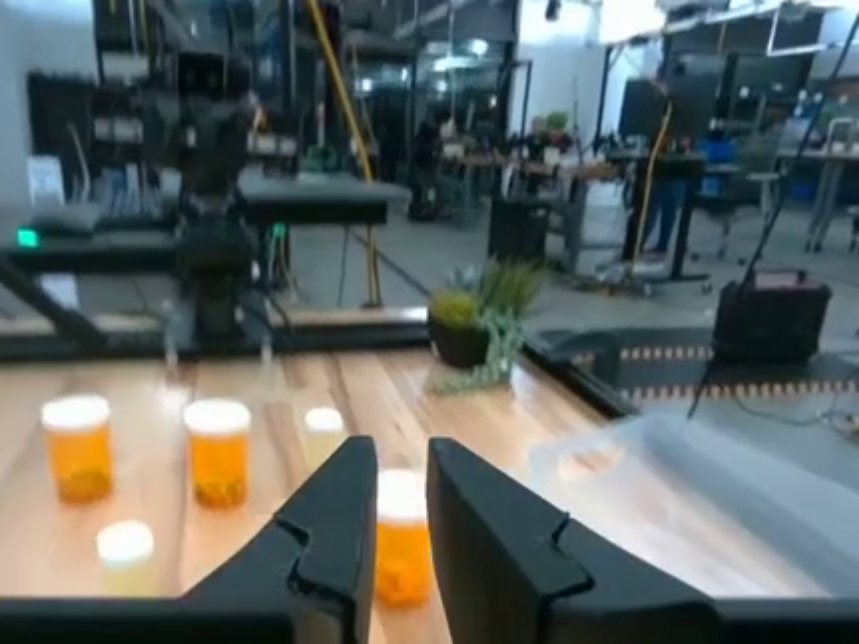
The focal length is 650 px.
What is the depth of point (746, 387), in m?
2.88
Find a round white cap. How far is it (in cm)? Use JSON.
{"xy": [212, 415], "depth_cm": 45.3}
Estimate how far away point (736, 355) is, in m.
3.10
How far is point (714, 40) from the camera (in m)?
4.52
